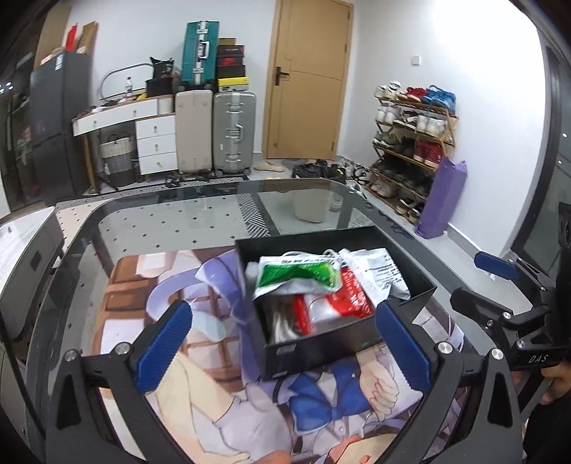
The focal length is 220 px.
* **sensor-to-green-and-white packet distance:** 17.5 cm.
* **which nearer the surface at (266, 121) or the red-and-white packet:** The red-and-white packet.
